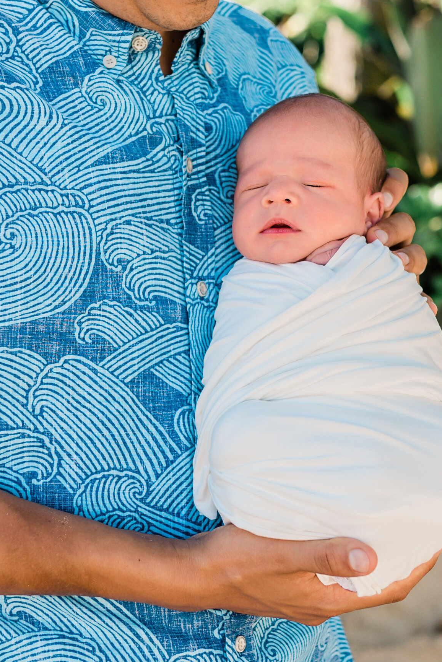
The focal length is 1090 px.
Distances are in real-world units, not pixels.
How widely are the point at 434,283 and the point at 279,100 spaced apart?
1823 millimetres

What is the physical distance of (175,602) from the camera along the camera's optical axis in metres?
1.17

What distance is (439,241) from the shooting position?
3224 mm

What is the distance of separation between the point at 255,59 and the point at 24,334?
689 millimetres

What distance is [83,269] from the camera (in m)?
1.22

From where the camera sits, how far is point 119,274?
1.24 metres

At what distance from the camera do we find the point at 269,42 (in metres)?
1.73

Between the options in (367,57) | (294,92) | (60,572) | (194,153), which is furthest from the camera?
(367,57)

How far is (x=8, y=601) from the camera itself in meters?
1.20

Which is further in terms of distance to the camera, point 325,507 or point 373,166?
point 373,166

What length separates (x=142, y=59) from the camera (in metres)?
1.33

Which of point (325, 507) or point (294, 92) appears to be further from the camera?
point (294, 92)

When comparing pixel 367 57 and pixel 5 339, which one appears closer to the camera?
pixel 5 339

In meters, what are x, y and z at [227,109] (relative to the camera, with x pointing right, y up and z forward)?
(0.01, 0.31, 1.52)

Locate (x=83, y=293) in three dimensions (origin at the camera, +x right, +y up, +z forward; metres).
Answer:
(-0.15, 0.04, 1.21)

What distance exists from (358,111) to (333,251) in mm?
2544

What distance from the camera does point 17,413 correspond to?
3.88 ft

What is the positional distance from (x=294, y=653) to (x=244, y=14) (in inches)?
38.3

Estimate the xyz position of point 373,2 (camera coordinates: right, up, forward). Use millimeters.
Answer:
(595, 1278, 4180)

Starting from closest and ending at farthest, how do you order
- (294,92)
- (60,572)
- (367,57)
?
1. (60,572)
2. (294,92)
3. (367,57)

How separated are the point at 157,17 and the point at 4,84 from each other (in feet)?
0.71

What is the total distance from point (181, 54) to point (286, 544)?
0.65 meters

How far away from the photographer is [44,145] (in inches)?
48.0
